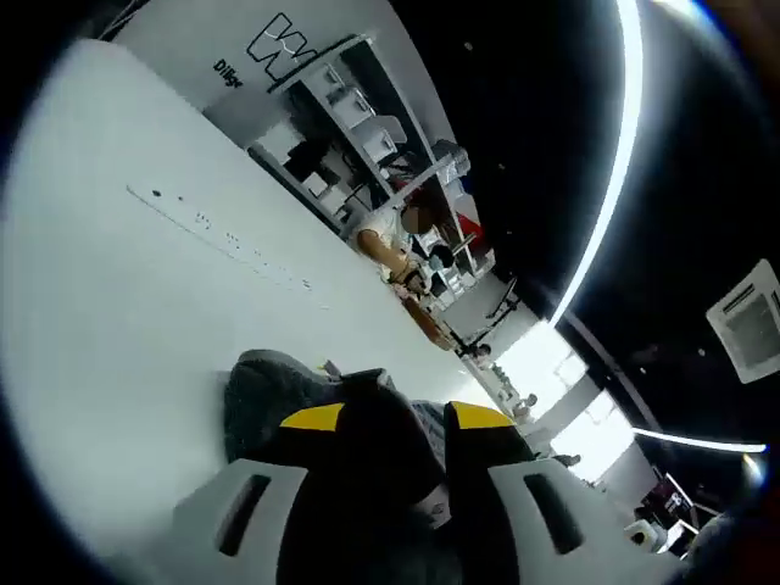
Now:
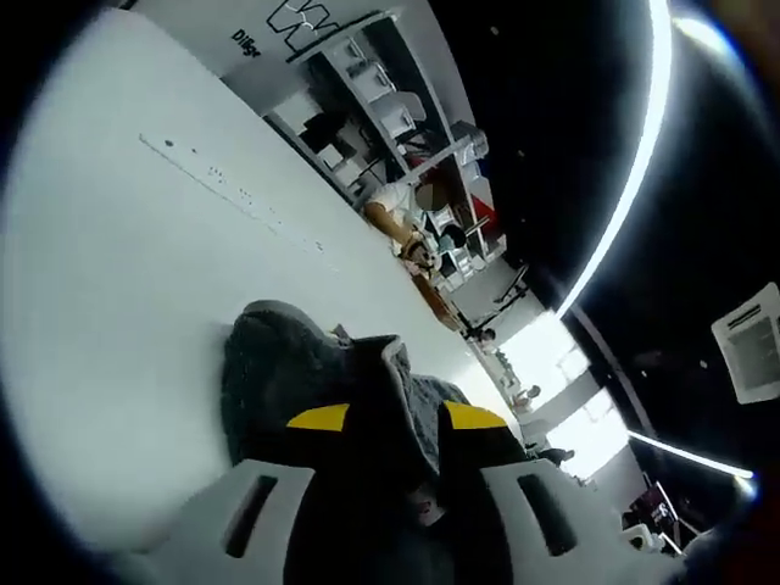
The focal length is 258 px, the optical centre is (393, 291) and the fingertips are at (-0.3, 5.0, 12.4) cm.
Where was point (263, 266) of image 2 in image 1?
[254, 312]
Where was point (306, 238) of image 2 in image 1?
[292, 276]
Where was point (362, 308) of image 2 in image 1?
[352, 341]
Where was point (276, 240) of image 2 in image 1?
[263, 283]
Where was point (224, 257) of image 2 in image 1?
[217, 308]
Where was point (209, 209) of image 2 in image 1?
[199, 260]
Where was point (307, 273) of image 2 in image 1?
[298, 314]
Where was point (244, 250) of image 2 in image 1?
[235, 299]
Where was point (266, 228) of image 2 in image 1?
[252, 271]
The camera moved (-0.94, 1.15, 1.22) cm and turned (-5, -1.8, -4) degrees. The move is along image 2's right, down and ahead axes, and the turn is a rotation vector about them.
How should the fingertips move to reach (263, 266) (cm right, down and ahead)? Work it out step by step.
Match in image 1: (254, 312)
Lens distortion: too large to triangulate
Depth ≈ 18.8 cm
Right of the camera ≈ -10.5 cm
Down from the camera ≈ -2.0 cm
From the fingertips = (right, down, depth) - fingertips = (-10.5, -2.0, 18.8) - (-0.3, 5.0, 12.4) = (-10.2, -7.0, 6.4) cm
Between the fingers? no
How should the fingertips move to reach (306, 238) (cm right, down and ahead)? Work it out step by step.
Match in image 1: (292, 276)
Lens distortion: small
Without the rotation = (292, 276) rotated by (5, 1.8, 4) degrees = (302, 247)
Shift in y = 247 - 238 = 9 px, too small to triangulate
Depth ≈ 32.0 cm
Right of the camera ≈ -11.5 cm
Down from the camera ≈ -7.0 cm
From the fingertips = (right, down, depth) - fingertips = (-11.5, -7.0, 32.0) - (-0.3, 5.0, 12.4) = (-11.2, -12.0, 19.6) cm
Between the fingers? no
